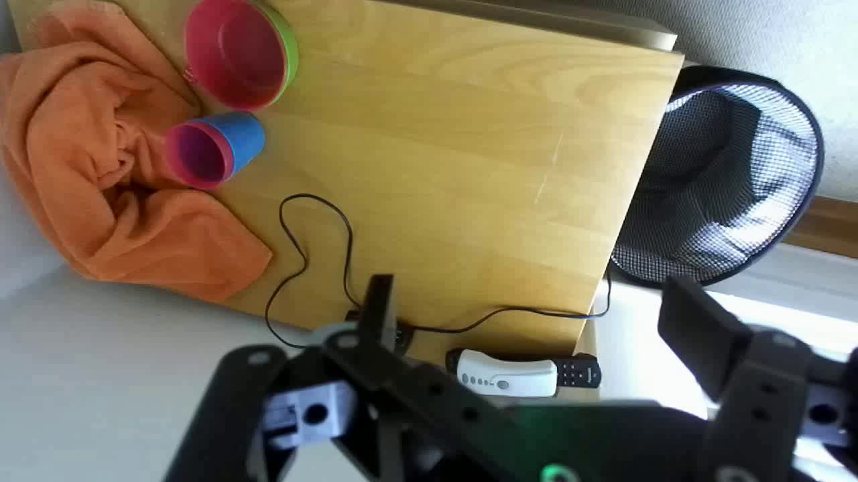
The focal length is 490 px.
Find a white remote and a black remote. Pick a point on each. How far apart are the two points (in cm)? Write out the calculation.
White remote: at (506, 375), depth ≈ 64.1 cm
Black remote: at (580, 371), depth ≈ 65.1 cm
Offset across the image ≈ 9.9 cm
Depth offset = 65.1 - 64.1 = 1.0 cm
Total distance = √(offset across the image² + depth offset²) = √(9.9² + 1.0²) = 10.0 cm
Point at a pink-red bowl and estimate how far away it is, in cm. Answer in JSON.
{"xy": [234, 53], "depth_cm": 57.9}
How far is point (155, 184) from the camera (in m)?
0.670
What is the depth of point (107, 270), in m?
0.622
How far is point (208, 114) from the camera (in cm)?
63.4
